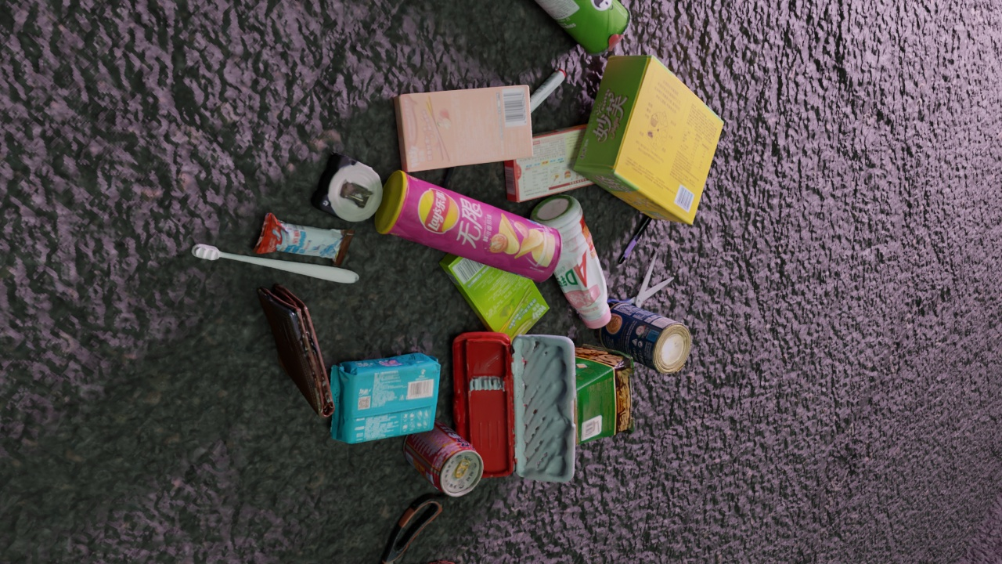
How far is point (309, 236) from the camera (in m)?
0.746
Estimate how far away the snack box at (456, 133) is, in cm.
81.7
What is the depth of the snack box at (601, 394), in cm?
96.7
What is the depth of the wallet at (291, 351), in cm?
74.3
